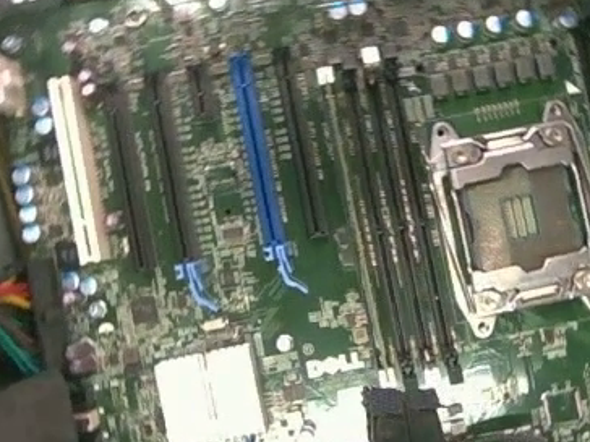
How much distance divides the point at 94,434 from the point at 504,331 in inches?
7.76

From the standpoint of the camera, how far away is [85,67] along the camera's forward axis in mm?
313

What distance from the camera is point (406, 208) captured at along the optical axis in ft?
0.98

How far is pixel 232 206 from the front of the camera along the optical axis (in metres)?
0.31

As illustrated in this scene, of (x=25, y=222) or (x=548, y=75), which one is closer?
(x=548, y=75)

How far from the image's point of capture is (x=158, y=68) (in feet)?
1.02

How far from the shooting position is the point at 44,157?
31.4 cm

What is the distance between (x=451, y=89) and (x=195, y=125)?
12.3 centimetres

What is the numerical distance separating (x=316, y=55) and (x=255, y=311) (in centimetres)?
12.5

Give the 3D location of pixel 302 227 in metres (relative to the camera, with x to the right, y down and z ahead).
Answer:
(0.004, 0.003, 0.304)

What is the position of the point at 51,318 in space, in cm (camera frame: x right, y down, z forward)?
(-10.7, 4.2, 29.9)

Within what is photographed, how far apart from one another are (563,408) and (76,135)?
0.26 m

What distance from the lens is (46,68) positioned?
1.034 feet

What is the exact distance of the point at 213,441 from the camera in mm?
303

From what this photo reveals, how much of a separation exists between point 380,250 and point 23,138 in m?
0.18

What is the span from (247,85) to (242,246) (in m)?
0.08

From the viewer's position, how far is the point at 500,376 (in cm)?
29.7

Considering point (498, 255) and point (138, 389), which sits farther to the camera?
point (138, 389)

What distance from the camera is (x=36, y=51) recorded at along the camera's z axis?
316mm

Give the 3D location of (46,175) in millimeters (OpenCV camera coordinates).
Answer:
(-116, -22, 315)
